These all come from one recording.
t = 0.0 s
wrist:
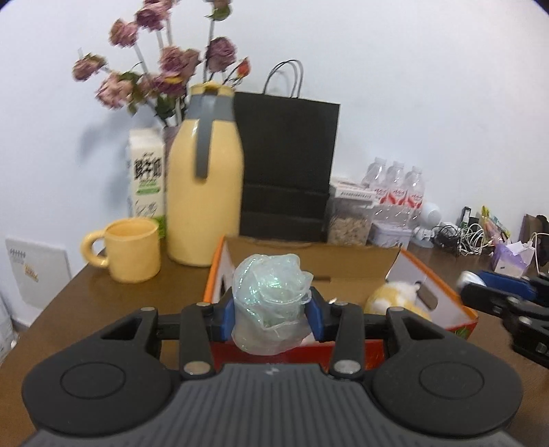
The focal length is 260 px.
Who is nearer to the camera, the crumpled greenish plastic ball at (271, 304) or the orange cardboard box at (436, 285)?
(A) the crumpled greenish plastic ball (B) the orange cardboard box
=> (A)
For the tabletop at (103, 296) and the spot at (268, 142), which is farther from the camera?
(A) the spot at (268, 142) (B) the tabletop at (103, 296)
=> (A)
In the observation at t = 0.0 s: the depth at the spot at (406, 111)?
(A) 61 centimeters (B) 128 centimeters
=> (A)
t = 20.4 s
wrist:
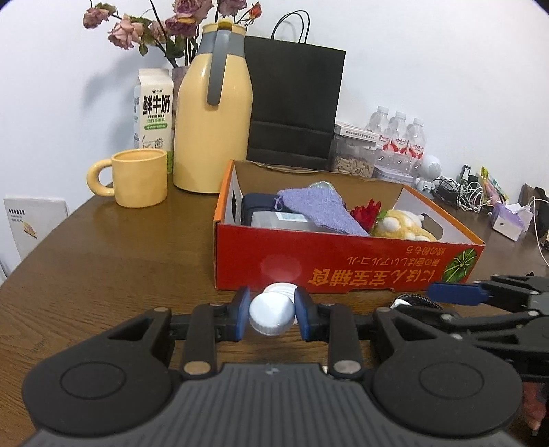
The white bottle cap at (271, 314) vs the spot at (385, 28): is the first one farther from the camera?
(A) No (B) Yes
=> (A)
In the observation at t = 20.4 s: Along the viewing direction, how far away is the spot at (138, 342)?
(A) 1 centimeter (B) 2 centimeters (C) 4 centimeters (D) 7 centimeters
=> (D)
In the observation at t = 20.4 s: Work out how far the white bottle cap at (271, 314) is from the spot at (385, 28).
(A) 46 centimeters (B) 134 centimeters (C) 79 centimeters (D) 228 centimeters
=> (C)
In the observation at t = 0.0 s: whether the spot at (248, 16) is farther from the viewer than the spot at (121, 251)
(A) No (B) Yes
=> (B)
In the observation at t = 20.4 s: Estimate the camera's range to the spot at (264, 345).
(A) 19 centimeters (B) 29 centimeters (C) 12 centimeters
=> (A)
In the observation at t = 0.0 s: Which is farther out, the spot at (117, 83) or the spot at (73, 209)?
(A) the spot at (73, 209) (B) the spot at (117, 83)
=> (A)
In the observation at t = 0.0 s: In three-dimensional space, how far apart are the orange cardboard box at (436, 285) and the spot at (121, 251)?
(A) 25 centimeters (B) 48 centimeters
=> (B)
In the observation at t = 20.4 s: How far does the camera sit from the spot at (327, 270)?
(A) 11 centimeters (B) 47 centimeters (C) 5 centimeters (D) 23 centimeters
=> (D)
